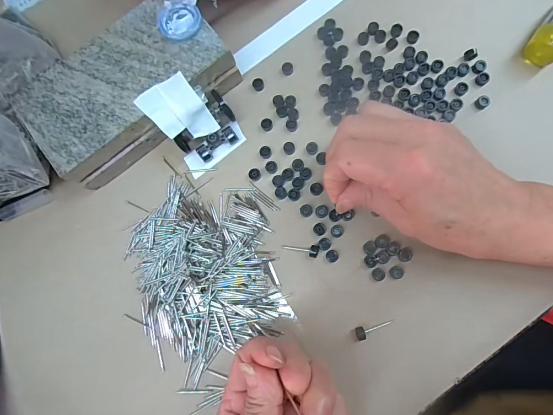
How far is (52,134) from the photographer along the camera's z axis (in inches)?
9.71

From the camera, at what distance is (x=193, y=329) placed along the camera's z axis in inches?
9.60

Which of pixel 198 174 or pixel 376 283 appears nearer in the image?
pixel 376 283

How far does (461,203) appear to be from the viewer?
173 mm

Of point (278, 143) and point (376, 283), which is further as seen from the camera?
point (278, 143)

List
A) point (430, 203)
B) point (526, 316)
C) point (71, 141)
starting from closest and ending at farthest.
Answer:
point (430, 203)
point (526, 316)
point (71, 141)

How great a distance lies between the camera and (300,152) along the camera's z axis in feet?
0.851

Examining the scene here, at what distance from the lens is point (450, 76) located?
25.0 cm

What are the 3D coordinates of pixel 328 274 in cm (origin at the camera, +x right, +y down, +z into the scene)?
(3.8, 4.8, 24.2)

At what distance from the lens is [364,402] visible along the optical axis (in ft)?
0.727

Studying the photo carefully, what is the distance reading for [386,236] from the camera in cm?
24.0

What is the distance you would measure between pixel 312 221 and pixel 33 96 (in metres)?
0.224

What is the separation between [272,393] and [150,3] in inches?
11.02

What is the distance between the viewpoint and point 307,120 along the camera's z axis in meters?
0.262

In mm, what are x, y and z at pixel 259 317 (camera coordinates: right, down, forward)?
(-12, 79, 242)

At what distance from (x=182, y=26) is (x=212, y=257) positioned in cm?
17.0

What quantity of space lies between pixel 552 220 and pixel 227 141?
0.711 feet

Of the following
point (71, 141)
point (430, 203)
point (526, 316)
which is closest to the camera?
point (430, 203)

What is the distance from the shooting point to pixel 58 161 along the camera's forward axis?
242mm

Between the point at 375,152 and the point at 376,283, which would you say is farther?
the point at 376,283

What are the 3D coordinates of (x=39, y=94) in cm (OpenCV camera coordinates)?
(-17.2, -8.3, 25.4)

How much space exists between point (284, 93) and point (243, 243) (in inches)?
4.87
